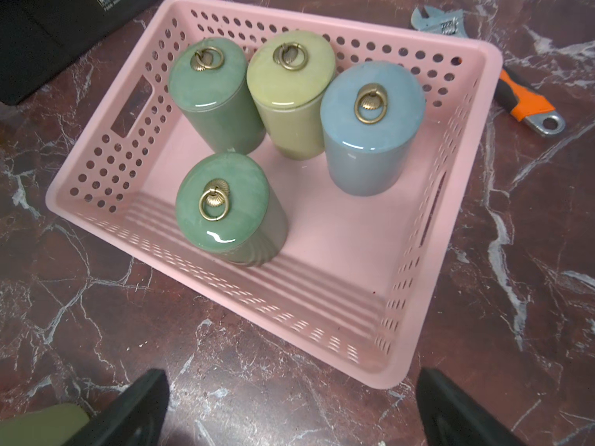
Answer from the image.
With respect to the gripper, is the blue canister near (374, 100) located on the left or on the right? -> right
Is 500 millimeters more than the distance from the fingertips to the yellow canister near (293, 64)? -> yes
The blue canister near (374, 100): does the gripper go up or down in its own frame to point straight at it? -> up
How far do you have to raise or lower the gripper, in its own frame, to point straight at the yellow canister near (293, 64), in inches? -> 4.2 inches up
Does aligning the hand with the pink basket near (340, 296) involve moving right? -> yes
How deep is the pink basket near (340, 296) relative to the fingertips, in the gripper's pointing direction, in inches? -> 5.6 inches
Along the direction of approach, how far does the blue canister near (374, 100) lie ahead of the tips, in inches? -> 6.1 inches
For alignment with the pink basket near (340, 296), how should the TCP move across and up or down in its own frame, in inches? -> 1.8 inches right and 3.1 inches down
